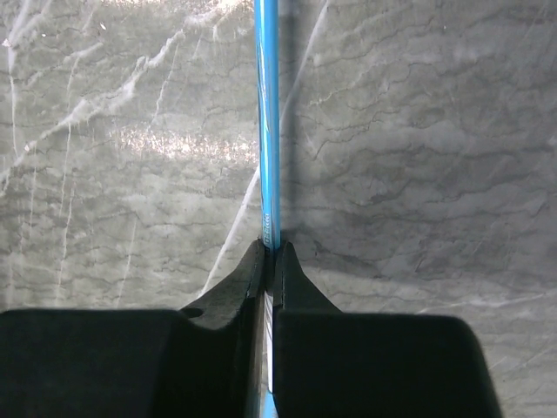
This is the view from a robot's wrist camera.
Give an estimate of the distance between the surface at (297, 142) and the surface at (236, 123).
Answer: 24 mm.
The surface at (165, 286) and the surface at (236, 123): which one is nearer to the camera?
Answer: The surface at (236, 123).
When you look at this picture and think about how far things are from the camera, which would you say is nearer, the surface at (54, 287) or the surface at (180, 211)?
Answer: The surface at (180, 211).
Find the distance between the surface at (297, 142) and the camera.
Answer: 128 mm.
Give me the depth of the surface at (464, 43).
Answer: 104 mm.
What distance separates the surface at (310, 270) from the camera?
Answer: 154 mm.
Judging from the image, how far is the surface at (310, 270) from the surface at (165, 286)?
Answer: 77 mm.
